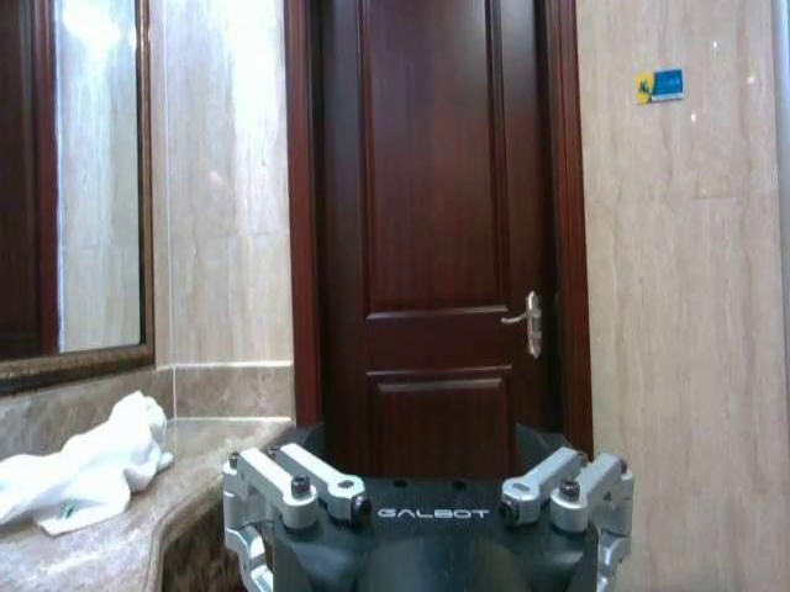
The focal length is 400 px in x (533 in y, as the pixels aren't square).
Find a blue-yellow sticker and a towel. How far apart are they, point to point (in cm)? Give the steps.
Blue-yellow sticker: pixel (657, 86), depth: about 110.2 cm
Towel: pixel (80, 486), depth: about 62.0 cm
Gap in the image plane: about 137.9 cm
Depth gap = 110.2 - 62.0 = 48.2 cm
Straight-line distance = sqrt(gap in the image plane^2 + depth gap^2) = sqrt(137.9^2 + 48.2^2) = 146.1 cm
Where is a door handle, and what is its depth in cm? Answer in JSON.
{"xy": [533, 315], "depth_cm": 119.5}
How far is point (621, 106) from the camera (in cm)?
110.9
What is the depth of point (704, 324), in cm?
107.5
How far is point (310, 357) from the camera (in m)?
1.14
